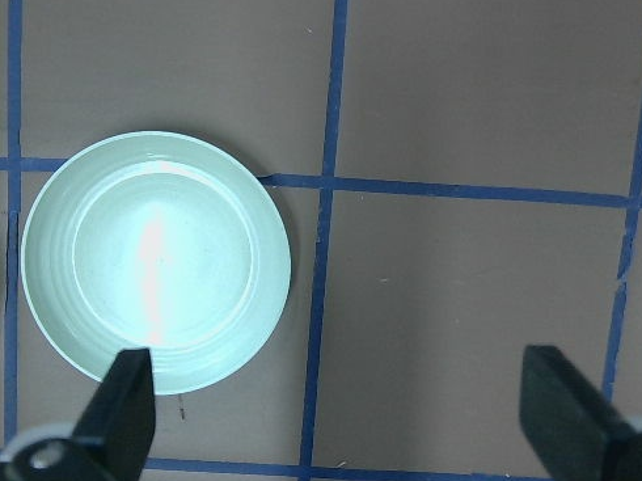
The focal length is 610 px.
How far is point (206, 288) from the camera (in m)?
0.476
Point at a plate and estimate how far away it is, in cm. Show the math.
Pixel: (155, 240)
Edge pixels: (25, 230), (287, 291)
Apparent span = √((287 − 25)² + (291 − 230)²) = 269 px
Actual span ≈ 19.9 cm
Depth = focal length × actual span / apparent span = 610 × 19.9 / 269 = 45.1 cm
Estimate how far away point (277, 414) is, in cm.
49.7
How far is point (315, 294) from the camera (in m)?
0.485
